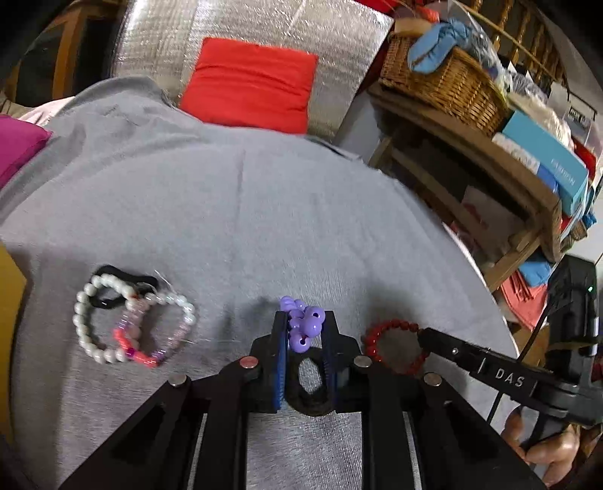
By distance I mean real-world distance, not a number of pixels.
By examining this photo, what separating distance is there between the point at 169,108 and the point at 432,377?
0.623m

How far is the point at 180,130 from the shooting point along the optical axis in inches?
13.45

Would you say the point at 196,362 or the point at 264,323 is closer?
the point at 196,362

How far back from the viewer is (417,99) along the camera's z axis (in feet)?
1.602

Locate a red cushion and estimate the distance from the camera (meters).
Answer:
[253, 83], 0.532 meters

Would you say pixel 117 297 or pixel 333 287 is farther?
pixel 333 287

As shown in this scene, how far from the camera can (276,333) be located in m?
0.099

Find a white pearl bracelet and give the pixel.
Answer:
(88,320)

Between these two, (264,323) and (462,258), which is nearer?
(264,323)

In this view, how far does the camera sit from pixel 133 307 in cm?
12.0

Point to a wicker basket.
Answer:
(445, 83)

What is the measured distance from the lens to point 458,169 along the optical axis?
0.703 metres

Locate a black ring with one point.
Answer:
[309, 381]

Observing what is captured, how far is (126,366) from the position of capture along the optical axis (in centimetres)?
10.3

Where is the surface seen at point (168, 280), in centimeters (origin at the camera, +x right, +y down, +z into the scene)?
(-10.0, 1.7, 15.4)

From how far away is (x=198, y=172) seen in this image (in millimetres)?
270

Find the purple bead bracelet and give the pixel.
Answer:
(303, 323)

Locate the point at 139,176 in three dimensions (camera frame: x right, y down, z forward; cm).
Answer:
(-20.3, -10.3, 22.6)

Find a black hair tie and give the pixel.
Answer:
[113, 287]

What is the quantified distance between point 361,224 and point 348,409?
27.1cm

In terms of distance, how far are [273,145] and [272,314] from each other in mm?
378

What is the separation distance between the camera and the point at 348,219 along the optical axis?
0.306 metres

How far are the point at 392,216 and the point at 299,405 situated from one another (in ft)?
1.093
